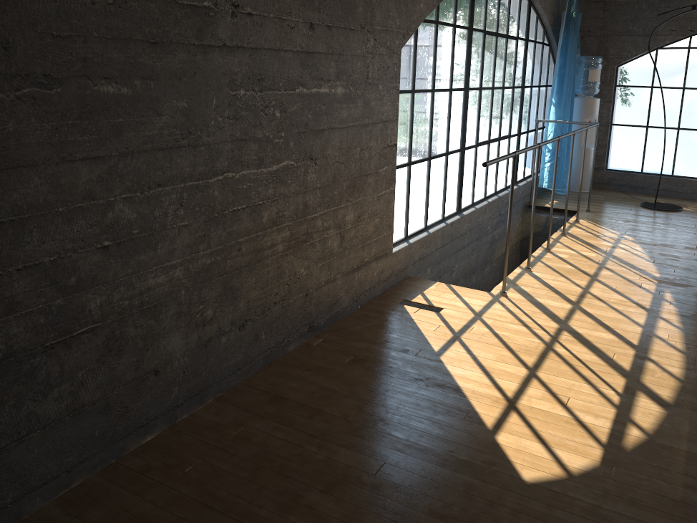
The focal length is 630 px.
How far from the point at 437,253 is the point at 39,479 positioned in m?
2.99

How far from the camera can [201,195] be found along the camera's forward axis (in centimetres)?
224

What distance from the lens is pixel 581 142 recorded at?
6.80 meters

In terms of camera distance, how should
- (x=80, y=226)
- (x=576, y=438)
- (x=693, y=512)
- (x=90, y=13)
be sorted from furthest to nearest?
(x=576, y=438) > (x=693, y=512) > (x=80, y=226) > (x=90, y=13)

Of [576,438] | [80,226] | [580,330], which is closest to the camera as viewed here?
[80,226]

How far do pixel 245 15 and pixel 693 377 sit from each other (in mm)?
2401

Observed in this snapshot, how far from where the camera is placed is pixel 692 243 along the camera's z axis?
16.3 ft

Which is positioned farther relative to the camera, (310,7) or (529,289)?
(529,289)

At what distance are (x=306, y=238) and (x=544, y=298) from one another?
5.17ft

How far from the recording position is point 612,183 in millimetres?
7070

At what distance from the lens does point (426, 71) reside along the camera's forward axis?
2872 centimetres

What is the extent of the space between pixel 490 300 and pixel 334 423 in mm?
1561

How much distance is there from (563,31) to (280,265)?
4.83 meters

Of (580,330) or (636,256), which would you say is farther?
(636,256)

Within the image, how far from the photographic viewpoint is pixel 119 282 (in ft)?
6.55

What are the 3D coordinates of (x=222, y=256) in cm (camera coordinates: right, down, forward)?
(-48, -2, 240)

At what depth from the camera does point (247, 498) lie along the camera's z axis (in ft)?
6.48

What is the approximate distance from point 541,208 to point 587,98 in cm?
137

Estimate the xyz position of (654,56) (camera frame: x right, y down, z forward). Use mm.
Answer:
(10266, -6855, 20601)

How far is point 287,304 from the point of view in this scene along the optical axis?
2848 millimetres

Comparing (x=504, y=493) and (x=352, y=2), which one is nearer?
(x=504, y=493)

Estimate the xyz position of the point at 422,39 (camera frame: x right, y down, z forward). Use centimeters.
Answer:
(342, -1022, 2826)

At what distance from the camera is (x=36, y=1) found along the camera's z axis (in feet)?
5.14
